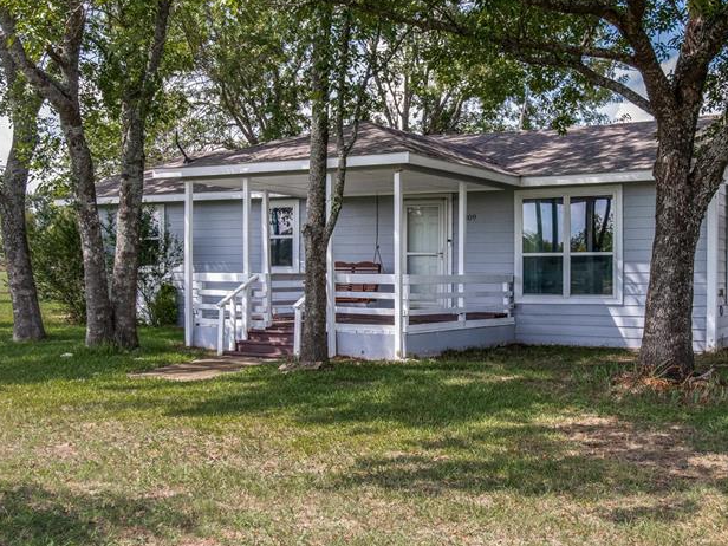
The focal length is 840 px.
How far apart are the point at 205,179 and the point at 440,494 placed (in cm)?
899

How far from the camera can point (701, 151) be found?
9295mm

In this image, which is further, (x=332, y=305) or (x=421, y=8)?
(x=332, y=305)

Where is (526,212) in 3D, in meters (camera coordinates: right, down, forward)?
(2.61, -0.98, 13.21)

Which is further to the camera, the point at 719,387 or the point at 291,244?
the point at 291,244

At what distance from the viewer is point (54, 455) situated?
20.7ft

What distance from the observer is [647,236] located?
12.1m

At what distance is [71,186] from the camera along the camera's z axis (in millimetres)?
13449

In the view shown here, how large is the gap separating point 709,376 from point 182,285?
11838 millimetres

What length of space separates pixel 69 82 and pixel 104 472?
8.19 metres

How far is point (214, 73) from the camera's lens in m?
21.7

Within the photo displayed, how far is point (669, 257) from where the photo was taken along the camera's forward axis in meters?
8.72

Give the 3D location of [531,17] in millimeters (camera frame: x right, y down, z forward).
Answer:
(2019, -3089, 9946)

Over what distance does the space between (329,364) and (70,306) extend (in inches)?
373

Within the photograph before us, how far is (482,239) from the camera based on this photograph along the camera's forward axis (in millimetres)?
13702

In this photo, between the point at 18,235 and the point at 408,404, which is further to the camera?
the point at 18,235

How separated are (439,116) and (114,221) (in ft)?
39.6

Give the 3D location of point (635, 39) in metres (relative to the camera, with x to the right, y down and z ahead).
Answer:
(2.86, -2.47, 8.59)

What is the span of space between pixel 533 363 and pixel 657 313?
237 cm

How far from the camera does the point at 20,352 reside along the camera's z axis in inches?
494

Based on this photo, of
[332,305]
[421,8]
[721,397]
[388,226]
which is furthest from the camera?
[388,226]

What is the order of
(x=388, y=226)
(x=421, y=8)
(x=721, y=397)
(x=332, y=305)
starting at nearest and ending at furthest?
(x=721, y=397), (x=421, y=8), (x=332, y=305), (x=388, y=226)

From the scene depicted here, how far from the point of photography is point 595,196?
12.5 metres
